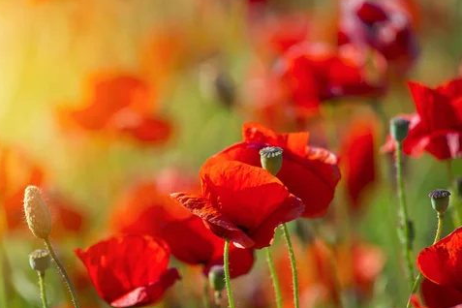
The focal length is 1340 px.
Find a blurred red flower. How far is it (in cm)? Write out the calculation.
Position in the image: (175, 226)
Edges: (124, 195), (249, 270)
Size in the image = sqrt((249 - 124)**2 + (270 - 195)**2) = 146 px
Actual size ~ 6.4 cm
Distance from the camera = focal length * actual size / size in the image = 1340 * 6.4 / 146 = 58.7 cm
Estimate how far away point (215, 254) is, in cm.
54.3
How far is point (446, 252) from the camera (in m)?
0.463
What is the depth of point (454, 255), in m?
0.463
